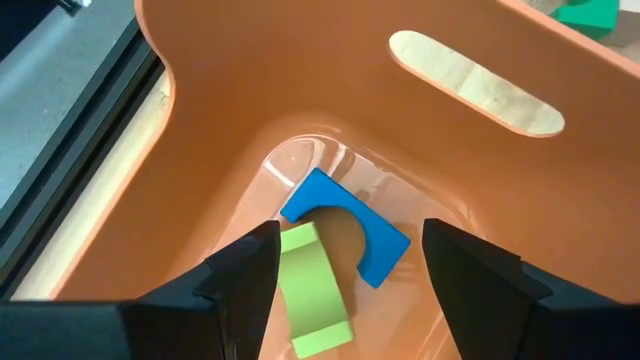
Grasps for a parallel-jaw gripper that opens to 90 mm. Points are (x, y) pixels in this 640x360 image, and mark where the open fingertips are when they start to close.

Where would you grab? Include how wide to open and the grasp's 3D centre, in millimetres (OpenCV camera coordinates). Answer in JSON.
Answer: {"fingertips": [[282, 177], [409, 262]], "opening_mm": 84, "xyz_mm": [13, 20, 178]}

